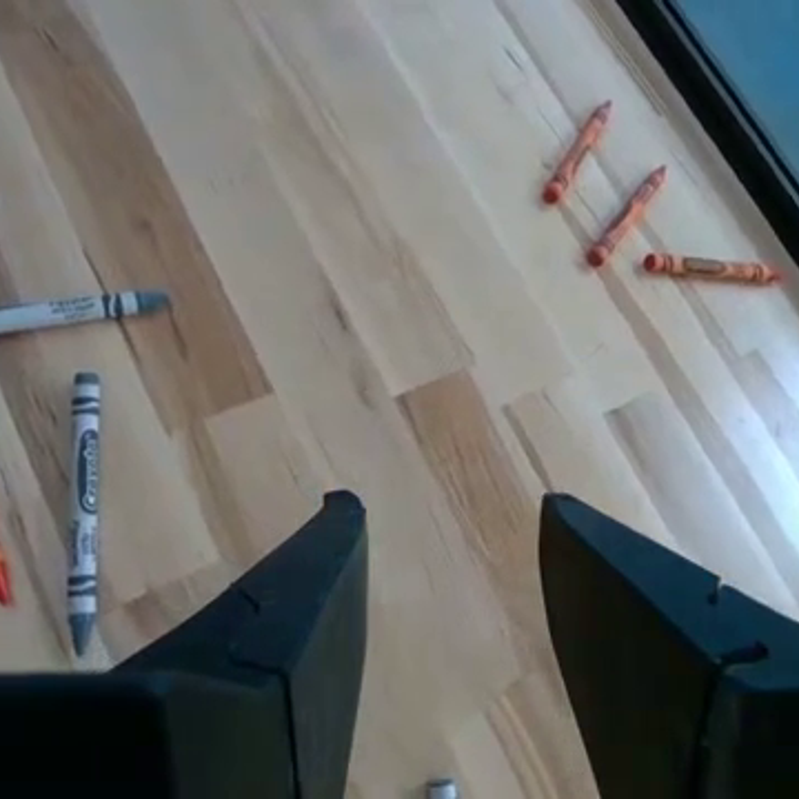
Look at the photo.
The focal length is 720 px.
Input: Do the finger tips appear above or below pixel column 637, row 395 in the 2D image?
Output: below
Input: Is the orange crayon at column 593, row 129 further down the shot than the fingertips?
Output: no
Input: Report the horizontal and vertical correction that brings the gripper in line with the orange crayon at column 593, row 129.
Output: right: 9.6 cm / up: 5.6 cm
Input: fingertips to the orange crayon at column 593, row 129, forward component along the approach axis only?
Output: 32.5 cm
